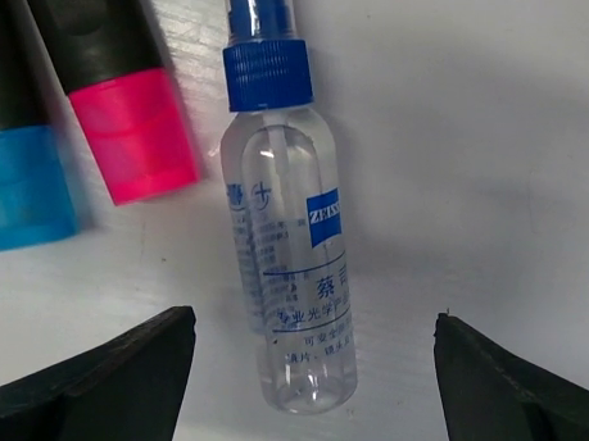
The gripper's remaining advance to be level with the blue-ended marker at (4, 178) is two centimetres.
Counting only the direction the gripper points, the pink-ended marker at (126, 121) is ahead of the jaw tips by three centimetres.
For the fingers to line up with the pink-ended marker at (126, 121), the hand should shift five centimetres left.
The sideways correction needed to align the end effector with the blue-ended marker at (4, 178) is eight centimetres left.
